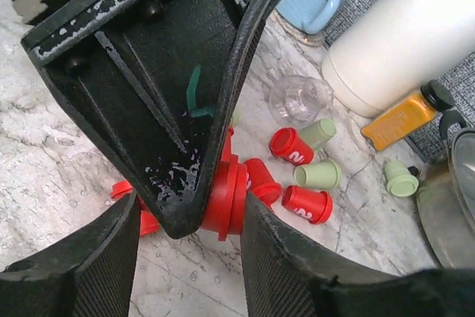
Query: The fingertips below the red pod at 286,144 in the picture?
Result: yes
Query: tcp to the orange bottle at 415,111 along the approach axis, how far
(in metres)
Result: 0.248
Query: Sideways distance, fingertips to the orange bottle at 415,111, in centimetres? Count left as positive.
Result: -28.6
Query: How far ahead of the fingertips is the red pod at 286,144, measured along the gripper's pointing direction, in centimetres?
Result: 17.2
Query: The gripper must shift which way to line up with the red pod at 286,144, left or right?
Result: right
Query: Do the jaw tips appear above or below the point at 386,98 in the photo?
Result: below
